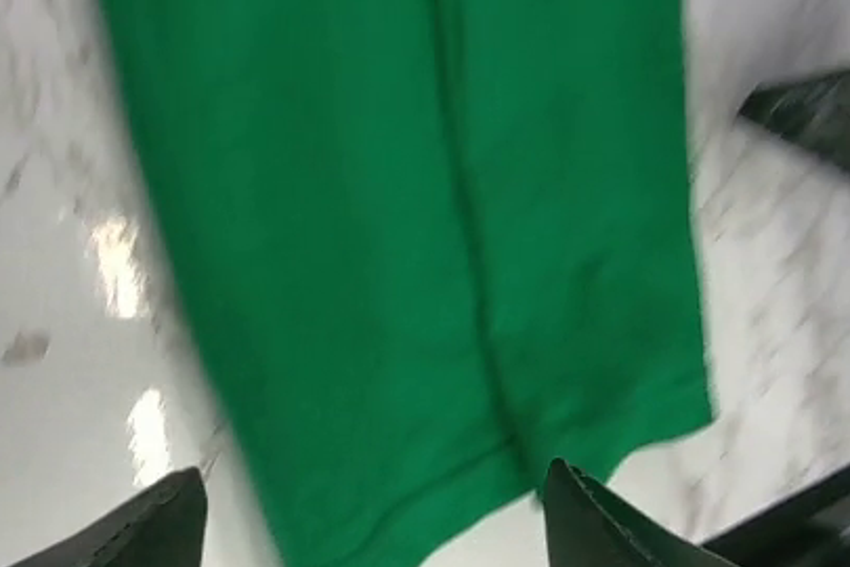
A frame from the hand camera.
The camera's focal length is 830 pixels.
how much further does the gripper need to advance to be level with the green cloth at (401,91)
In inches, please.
4.7 in
